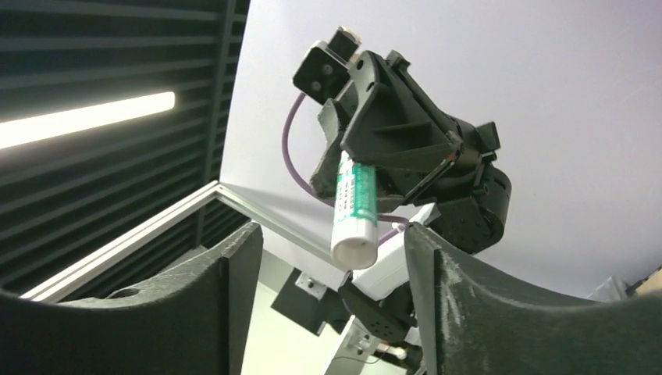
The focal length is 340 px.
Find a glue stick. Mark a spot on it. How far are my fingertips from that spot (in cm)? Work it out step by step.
Where the fingertips would meet: at (332, 252), depth ≈ 14.8 cm
Glue stick: at (354, 215), depth ≈ 14.3 cm
Forward = object depth - fingertip depth = 14.3 - 14.8 = -0.5 cm
Right of the fingertips ≈ 0.9 cm
Down from the fingertips ≈ -1.6 cm
Total distance = √(forward² + right² + down²) = √((-0.5)² + 0.9² + (-1.6)²) = 1.9 cm
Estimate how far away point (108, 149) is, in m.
2.179
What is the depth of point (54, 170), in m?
2.014
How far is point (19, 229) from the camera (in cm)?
197.5
